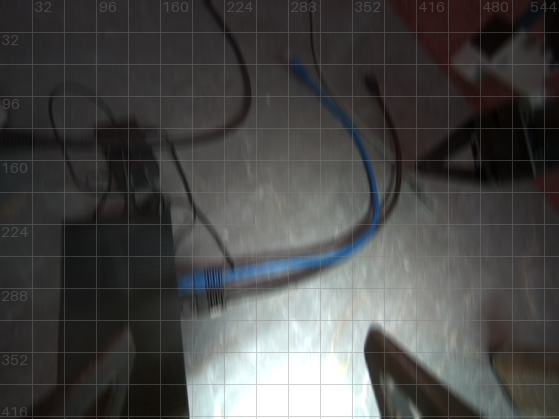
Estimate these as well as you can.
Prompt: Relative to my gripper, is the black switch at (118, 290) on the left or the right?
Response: Left.

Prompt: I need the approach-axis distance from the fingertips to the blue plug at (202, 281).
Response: About 0.073 meters along the axis.

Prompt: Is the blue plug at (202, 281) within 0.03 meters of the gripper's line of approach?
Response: Nope.

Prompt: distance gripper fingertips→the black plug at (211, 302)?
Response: Distance is 0.083 meters.

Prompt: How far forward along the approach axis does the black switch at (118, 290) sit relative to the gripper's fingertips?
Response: Close to 0.050 meters.

